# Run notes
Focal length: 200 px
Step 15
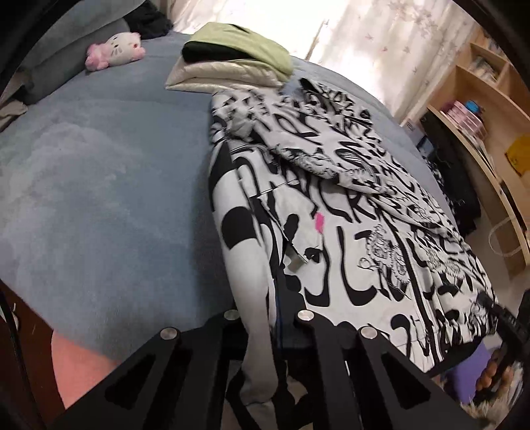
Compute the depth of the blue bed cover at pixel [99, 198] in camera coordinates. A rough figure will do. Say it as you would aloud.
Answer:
eighteen centimetres
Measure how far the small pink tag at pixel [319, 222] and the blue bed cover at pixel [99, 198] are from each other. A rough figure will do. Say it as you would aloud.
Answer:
twenty-six centimetres
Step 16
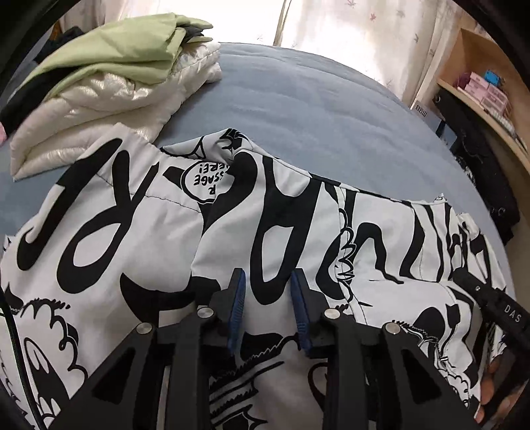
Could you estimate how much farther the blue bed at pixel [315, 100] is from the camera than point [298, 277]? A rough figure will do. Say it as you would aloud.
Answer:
twenty-one centimetres
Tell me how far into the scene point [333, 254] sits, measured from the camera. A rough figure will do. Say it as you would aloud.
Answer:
thirteen centimetres
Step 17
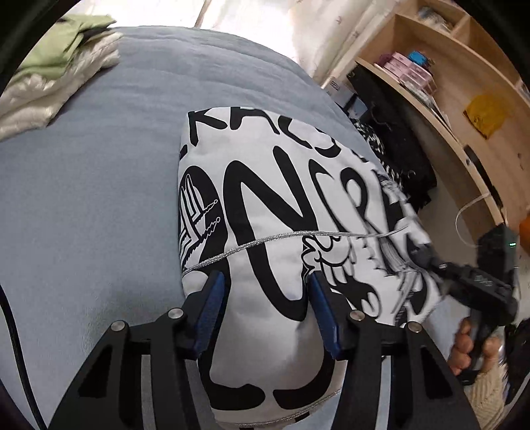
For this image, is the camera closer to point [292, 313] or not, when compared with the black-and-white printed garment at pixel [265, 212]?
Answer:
yes
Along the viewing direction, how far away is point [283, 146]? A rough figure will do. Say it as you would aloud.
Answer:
twenty centimetres
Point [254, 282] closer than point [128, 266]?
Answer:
yes
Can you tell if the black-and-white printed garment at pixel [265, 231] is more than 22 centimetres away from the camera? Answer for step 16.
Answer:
no
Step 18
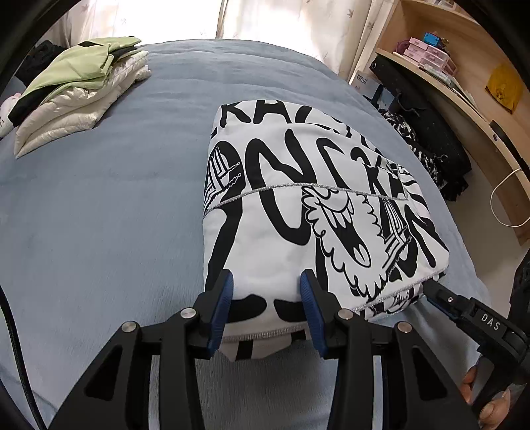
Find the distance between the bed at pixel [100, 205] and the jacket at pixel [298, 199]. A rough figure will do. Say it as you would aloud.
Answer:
twenty-two centimetres
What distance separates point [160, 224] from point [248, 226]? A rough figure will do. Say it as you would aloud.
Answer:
ten centimetres
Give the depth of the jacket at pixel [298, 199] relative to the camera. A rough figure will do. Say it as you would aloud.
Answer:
sixteen centimetres
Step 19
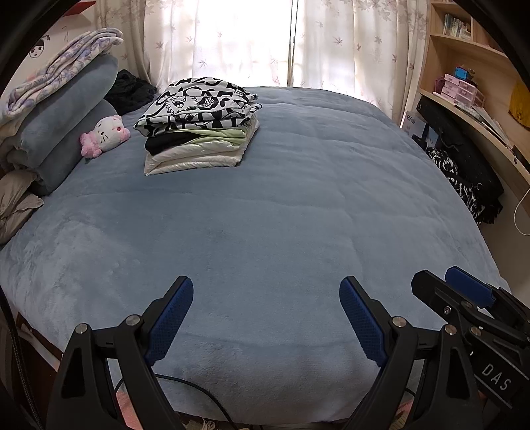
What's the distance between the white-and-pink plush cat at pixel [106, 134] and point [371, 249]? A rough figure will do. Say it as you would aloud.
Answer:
ninety-one centimetres
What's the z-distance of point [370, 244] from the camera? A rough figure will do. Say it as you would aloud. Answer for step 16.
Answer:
fourteen centimetres
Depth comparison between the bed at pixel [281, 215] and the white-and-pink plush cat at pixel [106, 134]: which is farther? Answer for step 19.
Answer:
the white-and-pink plush cat
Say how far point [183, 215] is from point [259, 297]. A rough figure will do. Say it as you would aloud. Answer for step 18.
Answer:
twelve centimetres
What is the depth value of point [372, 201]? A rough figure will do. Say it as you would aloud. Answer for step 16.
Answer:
fifteen centimetres
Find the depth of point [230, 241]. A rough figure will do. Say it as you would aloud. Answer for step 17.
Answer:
thirteen centimetres
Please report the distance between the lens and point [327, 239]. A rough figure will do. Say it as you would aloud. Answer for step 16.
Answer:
thirteen centimetres
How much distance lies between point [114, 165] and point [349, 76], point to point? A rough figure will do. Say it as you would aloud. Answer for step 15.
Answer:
one hundred forty-eight centimetres
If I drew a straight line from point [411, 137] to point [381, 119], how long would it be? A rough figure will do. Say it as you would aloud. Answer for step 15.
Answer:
sixty-five centimetres
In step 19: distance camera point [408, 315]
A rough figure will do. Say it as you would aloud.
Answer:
twenty-four centimetres
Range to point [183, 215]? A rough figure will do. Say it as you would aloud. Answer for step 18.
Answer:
twenty centimetres
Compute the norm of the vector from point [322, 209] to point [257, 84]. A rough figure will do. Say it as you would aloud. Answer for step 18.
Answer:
forty centimetres
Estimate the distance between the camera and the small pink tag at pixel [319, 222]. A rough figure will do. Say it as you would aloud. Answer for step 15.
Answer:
twenty-three centimetres
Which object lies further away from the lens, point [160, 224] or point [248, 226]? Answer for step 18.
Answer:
point [160, 224]
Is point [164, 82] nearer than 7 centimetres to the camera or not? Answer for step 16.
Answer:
no
